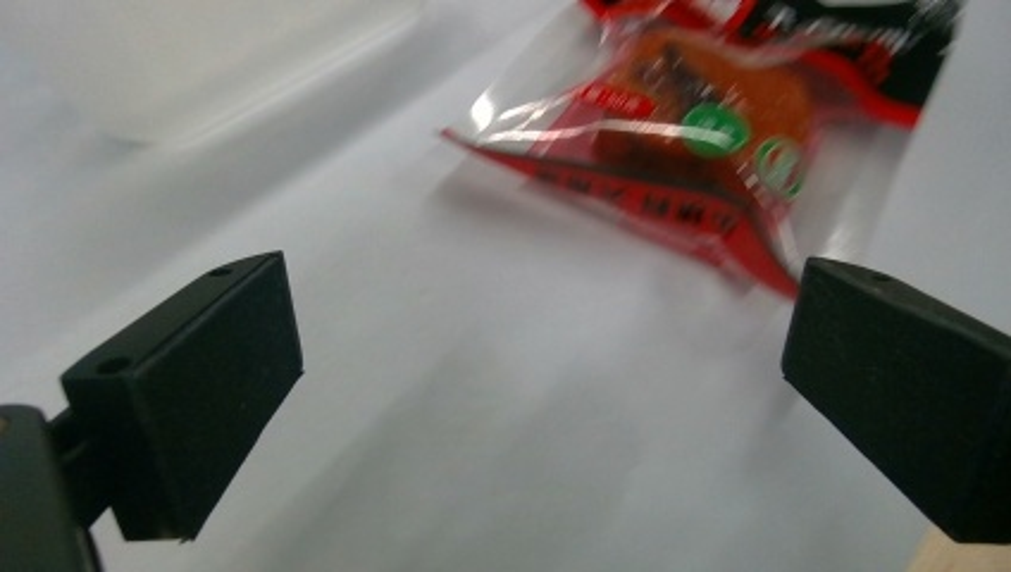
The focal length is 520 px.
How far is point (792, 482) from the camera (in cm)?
11.7
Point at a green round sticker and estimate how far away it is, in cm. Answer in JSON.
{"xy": [718, 137], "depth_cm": 13.5}
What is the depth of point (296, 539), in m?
0.113
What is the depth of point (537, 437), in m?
0.123
